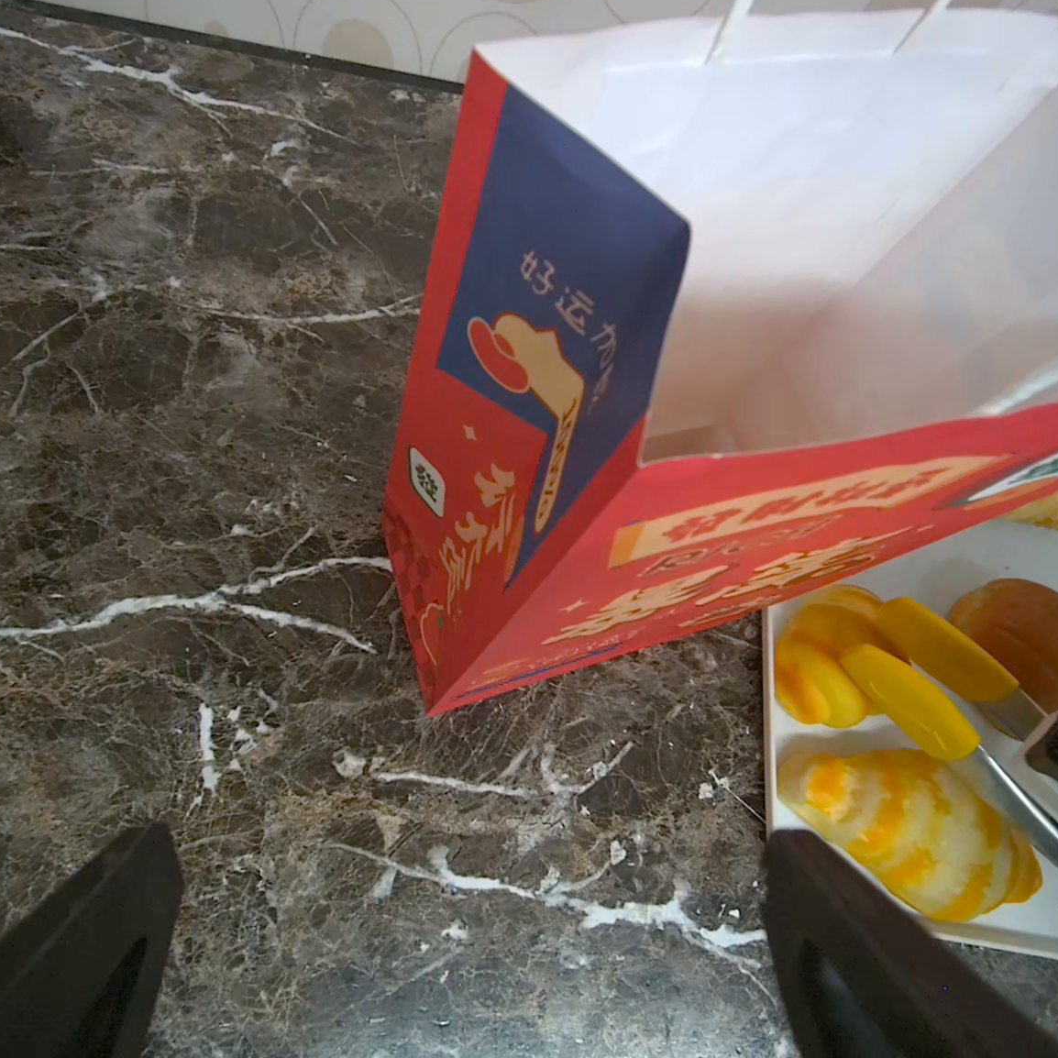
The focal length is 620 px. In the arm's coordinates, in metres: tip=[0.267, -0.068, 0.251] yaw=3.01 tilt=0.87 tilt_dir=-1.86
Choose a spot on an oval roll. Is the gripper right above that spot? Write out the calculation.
Oval roll: pixel (821, 666)
Where the gripper would land: (383, 795)
Offset right in the picture ≈ 0.253 m
Offset up in the picture ≈ 0.065 m
Picture right, in the arm's axes = (cos(yaw), sin(yaw)) = (cos(3.01), sin(3.01)) = (-0.991, 0.131)
Picture up, in the arm's axes = (-sin(yaw), cos(yaw)) = (-0.131, -0.991)
Move = offset right · picture right + offset up · picture up = 0.253 · (-0.991, 0.131) + 0.065 · (-0.131, -0.991) = (-0.259, -0.031) m
Target = tip + move = (0.267, -0.068) + (-0.259, -0.031) = (0.008, -0.099) m
Length of the move = √((-0.259)² + (-0.031)²) = 0.261 m
Lined up (within 0.02 m)? 0.261 ≥ 0.02, so no
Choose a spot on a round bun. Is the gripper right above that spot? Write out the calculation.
Round bun: pixel (1033, 639)
Where the gripper would land: (383, 795)
Offset right in the picture ≈ 0.391 m
Offset up in the picture ≈ 0.081 m
Picture right, in the arm's axes = (cos(yaw), sin(yaw)) = (cos(3.01), sin(3.01)) = (-0.991, 0.131)
Picture up, in the arm's axes = (-sin(yaw), cos(yaw)) = (-0.131, -0.991)
Move = offset right · picture right + offset up · picture up = 0.391 · (-0.991, 0.131) + 0.081 · (-0.131, -0.991) = (-0.398, -0.029) m
Target = tip + move = (0.267, -0.068) + (-0.398, -0.029) = (-0.131, -0.097) m
Length of the move = √((-0.398)² + (-0.029)²) = 0.399 m
Lined up (within 0.02 m)? 0.399 ≥ 0.02, so no
